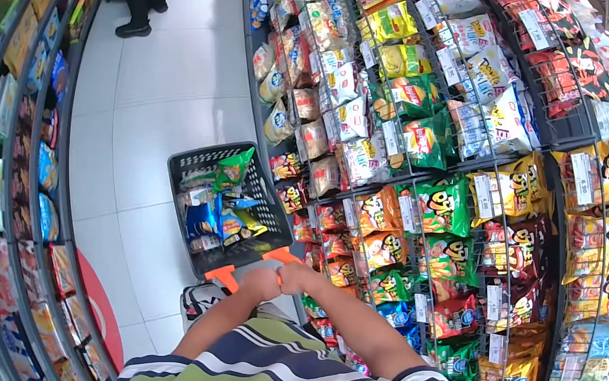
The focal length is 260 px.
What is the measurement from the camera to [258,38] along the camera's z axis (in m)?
1.612

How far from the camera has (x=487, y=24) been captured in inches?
20.38

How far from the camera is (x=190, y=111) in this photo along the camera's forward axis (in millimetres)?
1423

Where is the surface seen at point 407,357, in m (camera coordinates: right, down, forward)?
(0.148, 0.250, 0.311)

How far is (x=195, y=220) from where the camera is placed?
970 mm

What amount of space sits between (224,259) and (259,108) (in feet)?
3.146

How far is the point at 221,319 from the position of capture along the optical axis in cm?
39.1

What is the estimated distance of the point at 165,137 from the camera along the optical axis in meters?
1.327

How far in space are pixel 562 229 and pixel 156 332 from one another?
1.747 metres

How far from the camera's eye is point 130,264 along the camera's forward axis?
1.158 metres

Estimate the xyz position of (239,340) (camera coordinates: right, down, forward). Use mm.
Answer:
(-107, 229, 352)

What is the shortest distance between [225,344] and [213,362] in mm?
71

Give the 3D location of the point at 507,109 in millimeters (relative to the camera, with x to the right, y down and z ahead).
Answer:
(464, -199, 457)

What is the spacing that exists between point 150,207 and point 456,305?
4.922 ft

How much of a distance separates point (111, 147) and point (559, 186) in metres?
1.856

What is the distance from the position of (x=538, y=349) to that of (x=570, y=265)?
1.265 feet

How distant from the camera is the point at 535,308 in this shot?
0.445 m

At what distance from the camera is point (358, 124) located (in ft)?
2.958
